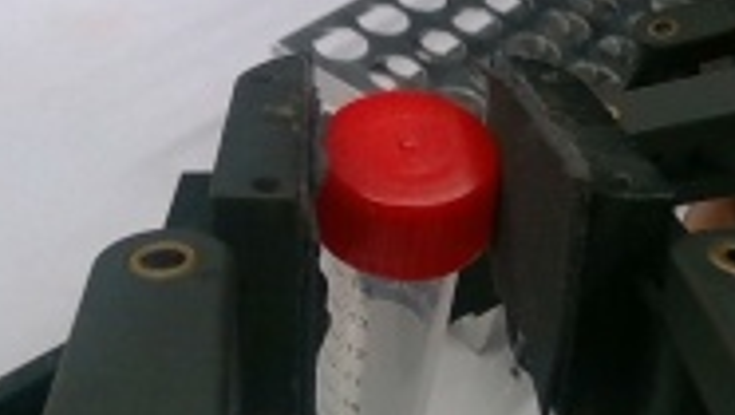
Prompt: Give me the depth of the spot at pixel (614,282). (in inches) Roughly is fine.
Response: It's 3 inches away.

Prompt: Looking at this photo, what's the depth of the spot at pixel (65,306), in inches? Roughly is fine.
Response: Around 11 inches.

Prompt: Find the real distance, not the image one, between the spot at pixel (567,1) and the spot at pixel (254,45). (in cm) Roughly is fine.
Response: approx 15 centimeters

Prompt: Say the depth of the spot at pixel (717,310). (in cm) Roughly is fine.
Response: 7 centimeters, roughly.

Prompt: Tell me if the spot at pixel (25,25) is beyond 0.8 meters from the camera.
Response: No.

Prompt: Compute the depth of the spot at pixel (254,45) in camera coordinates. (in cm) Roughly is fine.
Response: It's about 40 centimeters away.

